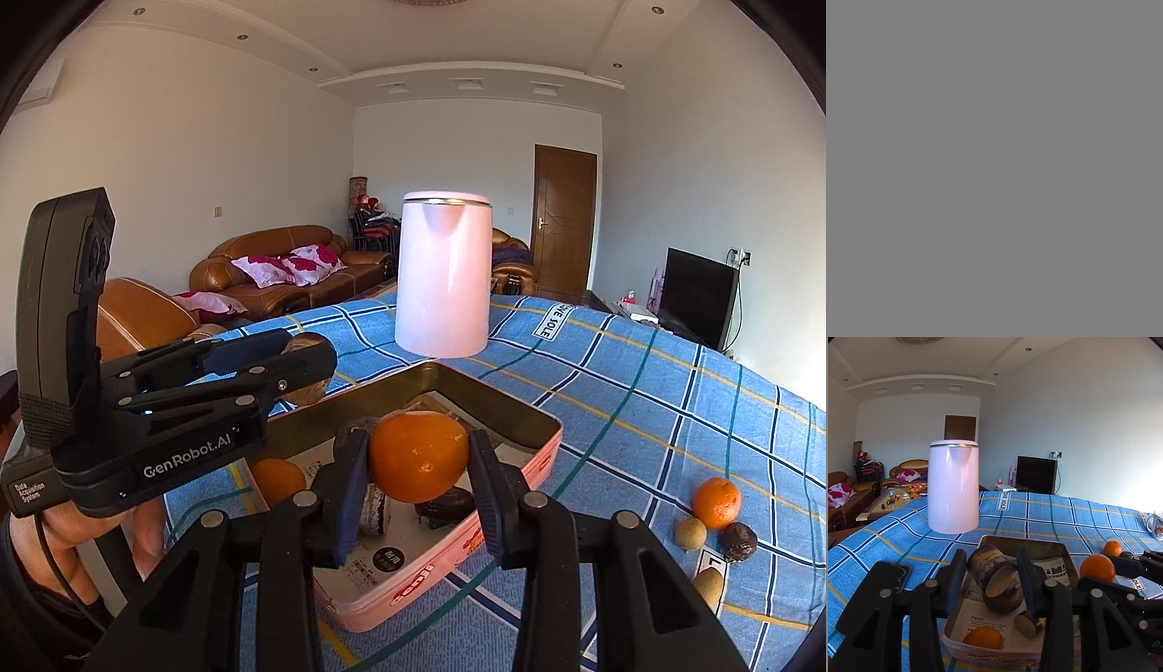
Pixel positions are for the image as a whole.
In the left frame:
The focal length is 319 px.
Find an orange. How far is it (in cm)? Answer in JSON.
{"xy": [419, 466], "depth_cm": 10.1}
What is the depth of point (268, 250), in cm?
248.6
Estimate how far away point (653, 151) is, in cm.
173.8
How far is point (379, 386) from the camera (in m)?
0.272
